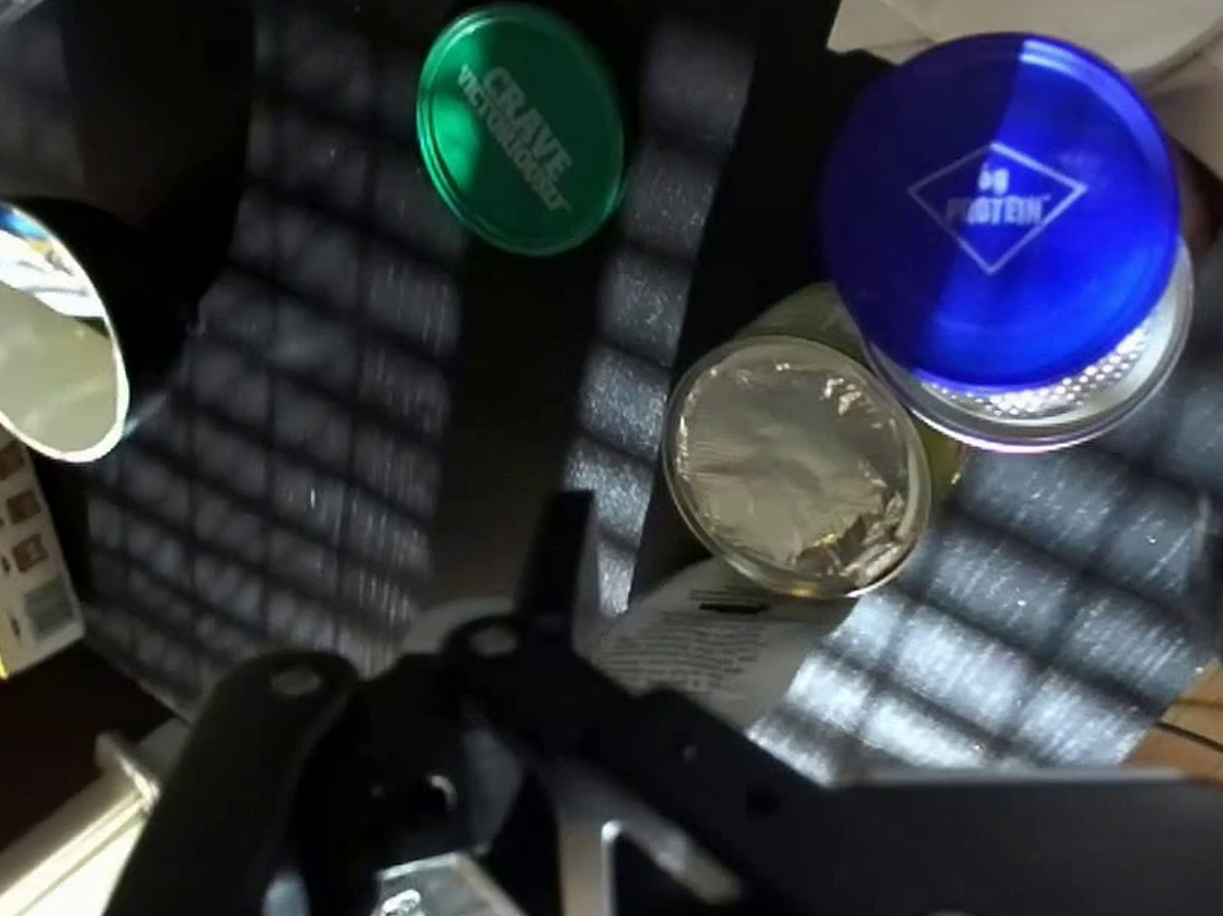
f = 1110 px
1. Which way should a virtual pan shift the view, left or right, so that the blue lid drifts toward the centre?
Right.
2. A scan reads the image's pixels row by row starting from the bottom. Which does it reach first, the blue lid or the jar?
The jar.
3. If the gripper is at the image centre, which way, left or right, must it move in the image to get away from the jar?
Left.
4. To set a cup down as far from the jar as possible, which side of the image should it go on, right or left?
Left.
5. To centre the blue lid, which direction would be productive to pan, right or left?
Right.
